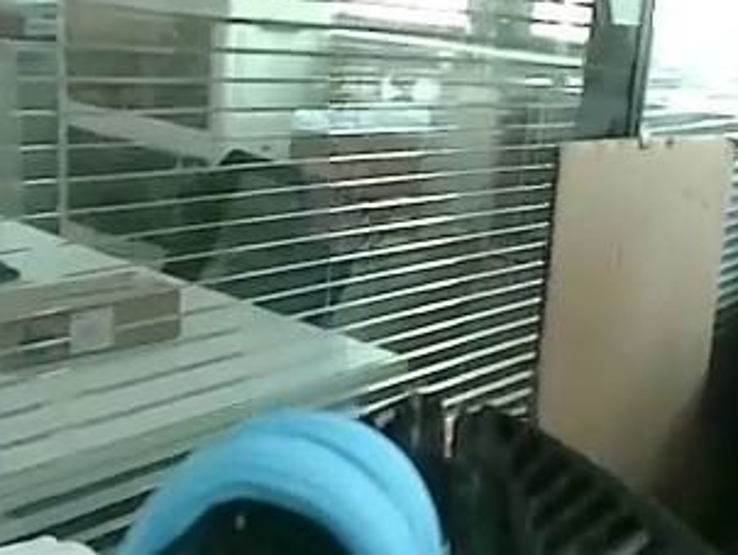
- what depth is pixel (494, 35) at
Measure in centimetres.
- It's about 110.7 centimetres away.
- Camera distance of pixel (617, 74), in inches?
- It's roughly 50.1 inches from the lens.
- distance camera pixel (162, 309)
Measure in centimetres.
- Its depth is about 89.2 centimetres.
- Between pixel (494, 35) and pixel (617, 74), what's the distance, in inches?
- Best guess: 9.2 inches.
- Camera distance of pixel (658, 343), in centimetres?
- 143.6 centimetres.
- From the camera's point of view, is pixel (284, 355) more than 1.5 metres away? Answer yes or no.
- no
